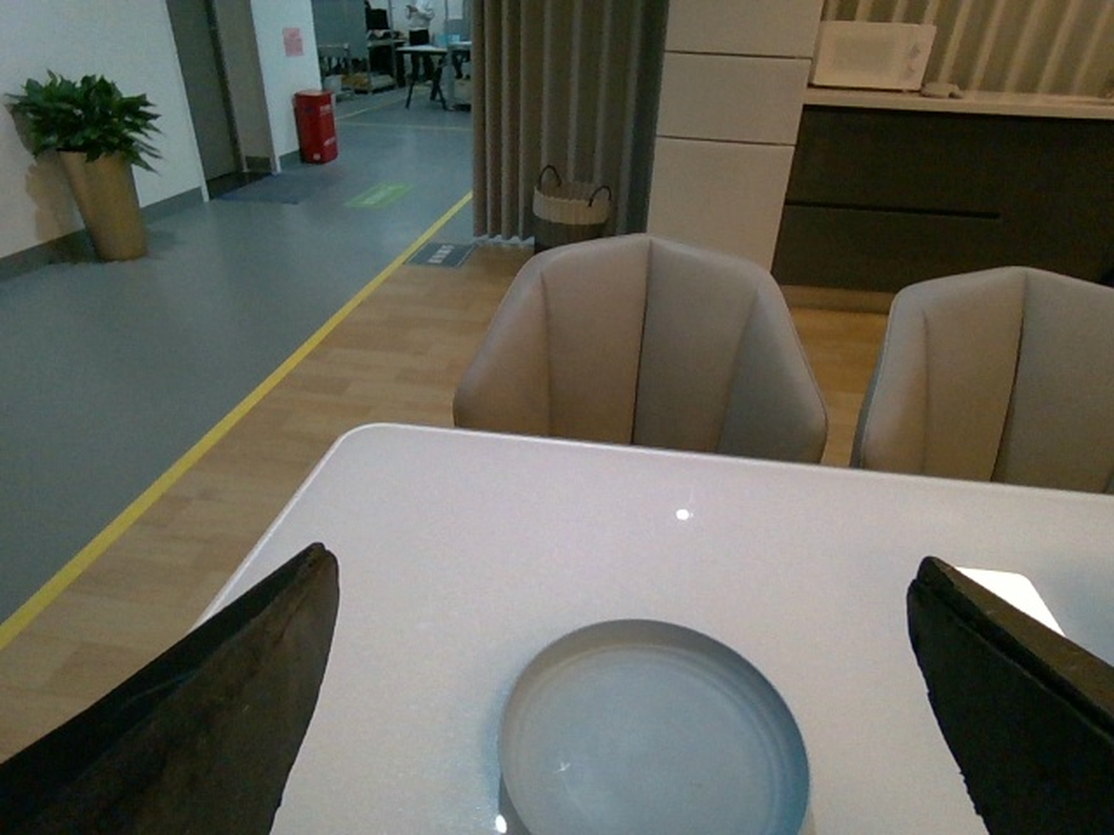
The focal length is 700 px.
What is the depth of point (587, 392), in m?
0.943
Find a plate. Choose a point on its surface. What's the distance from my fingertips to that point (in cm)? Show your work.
Where the fingertips would meet: pixel (616, 573), depth ≈ 10.2 cm
Plate: pixel (653, 731), depth ≈ 46.6 cm
Ahead = object depth - fingertip depth = 46.6 - 10.2 = 36.4 cm
Right of the fingertips ≈ 5.7 cm
Down from the fingertips ≈ 18.3 cm
Distance = √(ahead² + right² + down²) = √(36.4² + 5.7² + 18.3²) = 41.1 cm
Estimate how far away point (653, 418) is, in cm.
95.0
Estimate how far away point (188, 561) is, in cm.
166.7
